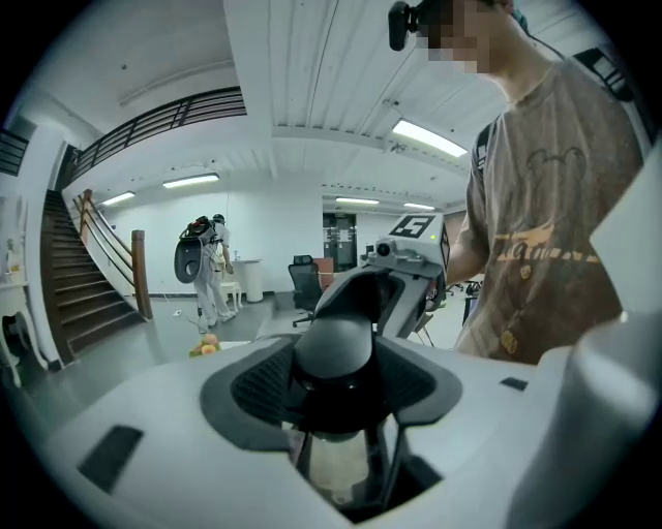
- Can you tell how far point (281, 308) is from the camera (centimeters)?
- 289.7cm
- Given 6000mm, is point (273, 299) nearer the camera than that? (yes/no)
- yes
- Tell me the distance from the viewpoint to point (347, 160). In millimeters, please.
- 2705mm
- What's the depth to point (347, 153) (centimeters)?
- 245.6cm
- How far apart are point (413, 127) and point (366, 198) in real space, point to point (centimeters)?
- 261.4cm
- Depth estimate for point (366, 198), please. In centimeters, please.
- 388.3cm
